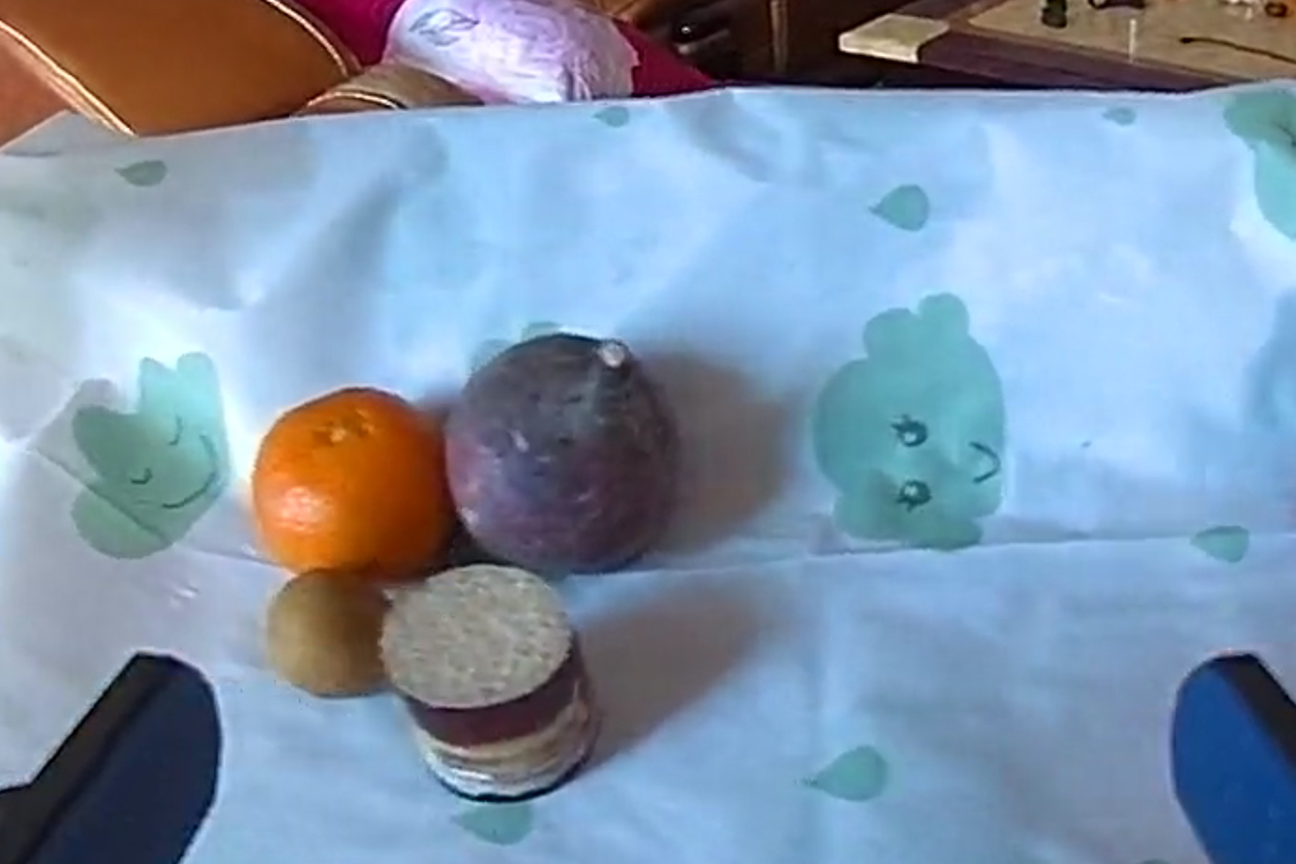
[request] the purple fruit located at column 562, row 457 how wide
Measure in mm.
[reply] 48 millimeters
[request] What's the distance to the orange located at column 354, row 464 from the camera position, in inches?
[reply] 9 inches
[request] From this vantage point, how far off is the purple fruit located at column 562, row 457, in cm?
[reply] 22 centimeters
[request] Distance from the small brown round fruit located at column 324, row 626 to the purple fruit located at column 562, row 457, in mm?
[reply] 58 millimeters
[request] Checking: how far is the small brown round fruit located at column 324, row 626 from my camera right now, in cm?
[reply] 21 centimeters
